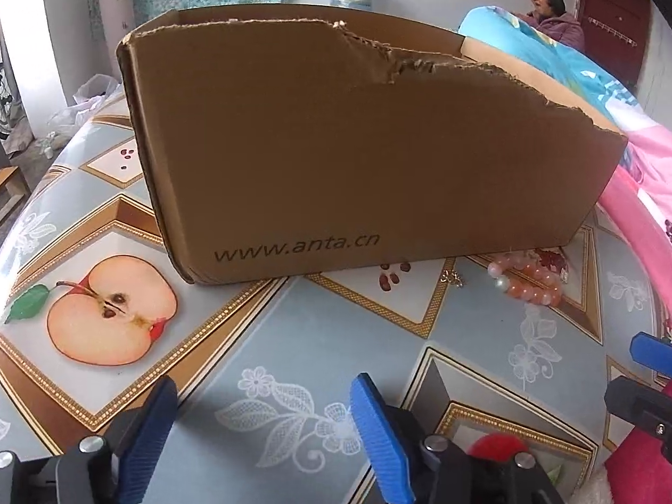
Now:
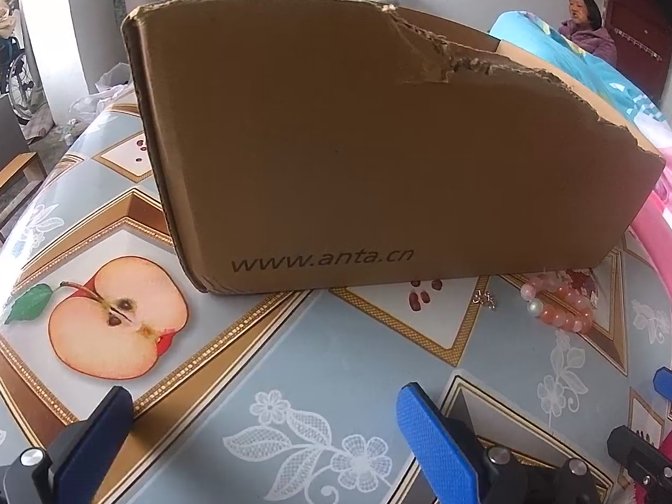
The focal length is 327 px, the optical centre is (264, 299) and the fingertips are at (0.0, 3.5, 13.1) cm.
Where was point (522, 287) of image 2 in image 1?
[489, 266]
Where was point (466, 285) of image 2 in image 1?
[433, 266]
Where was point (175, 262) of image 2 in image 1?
[163, 258]
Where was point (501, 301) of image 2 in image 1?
[469, 279]
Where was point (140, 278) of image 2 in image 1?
[131, 274]
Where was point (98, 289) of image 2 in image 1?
[93, 285]
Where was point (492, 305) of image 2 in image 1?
[460, 282]
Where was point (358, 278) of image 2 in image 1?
[330, 263]
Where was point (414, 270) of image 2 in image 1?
[382, 255]
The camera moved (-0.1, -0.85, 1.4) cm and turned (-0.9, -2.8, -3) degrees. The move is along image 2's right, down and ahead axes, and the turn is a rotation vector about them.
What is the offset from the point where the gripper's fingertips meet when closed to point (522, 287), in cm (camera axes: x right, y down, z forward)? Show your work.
Same point in image 1: (489, 266)
Lens distortion: too large to triangulate
Depth ≈ 14.0 cm
Right of the camera ≈ 14.3 cm
Down from the camera ≈ -0.6 cm
From the fingertips = (right, down, depth) - fingertips = (14.3, -0.6, 14.0) - (0.0, 3.5, 13.1) = (14.3, -4.1, 0.9) cm
Between the fingers? no
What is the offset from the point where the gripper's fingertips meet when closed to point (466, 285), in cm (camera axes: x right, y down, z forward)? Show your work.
Same point in image 1: (433, 266)
Lens distortion: significant, but it mostly cancels in the depth
With the camera's turn undone = (433, 266) rotated by (0.9, 2.8, 3) degrees = (456, 269)
Shift in y = 269 - 285 = -16 px
Pixels from centre = 269 - 299 = -30 px
Depth = (focal length · move down - pixels from centre · move ahead) / shift = (327 · (-0.85) - (-30) · 1.4) / (-16) = (-277.95 - (-42)) / (-16) = -235.95 / (-16) = 14.7 cm
Right of the camera ≈ 10.4 cm
Down from the camera ≈ -0.7 cm
From the fingertips = (right, down, depth) - fingertips = (10.4, -0.7, 14.7) - (0.0, 3.5, 13.1) = (10.4, -4.2, 1.6) cm
Between the fingers? no
